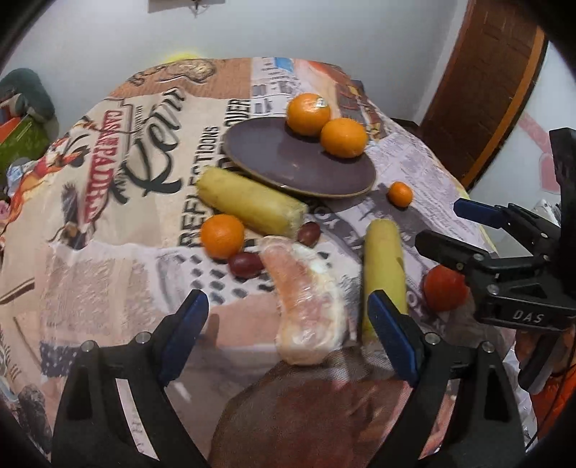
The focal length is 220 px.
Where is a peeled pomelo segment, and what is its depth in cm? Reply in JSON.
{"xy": [313, 319], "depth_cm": 13.9}
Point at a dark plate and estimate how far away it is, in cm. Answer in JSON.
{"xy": [288, 161], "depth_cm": 26.1}
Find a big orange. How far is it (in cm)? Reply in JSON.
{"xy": [306, 111], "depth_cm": 27.4}
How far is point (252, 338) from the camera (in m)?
0.138
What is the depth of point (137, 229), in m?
0.176
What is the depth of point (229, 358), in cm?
12.7
